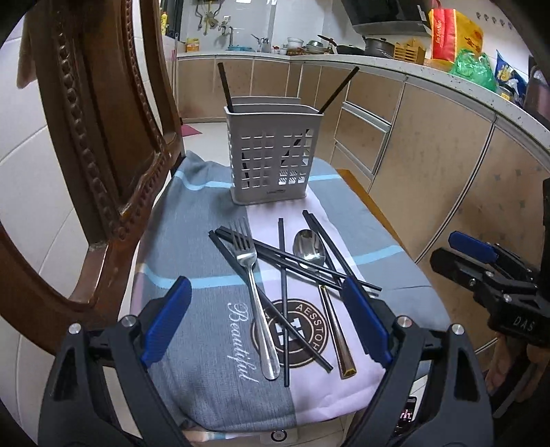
(1) please estimate depth for the fork seen at 253,285
(A) 0.110 m (B) 0.162 m (C) 0.238 m
Solution: C
(2) What distance separates the grey holder seen at 273,151 from the camera?
(A) 0.152 m (B) 0.307 m (C) 0.075 m
Solution: B
(3) how far away is the spoon seen at 308,243 from the camera in this shot
(A) 0.184 m (B) 0.280 m
Solution: B
(4) Could you estimate how far the point at 173,281 is from the camera?
(A) 0.235 m (B) 0.146 m (C) 0.091 m
Solution: A
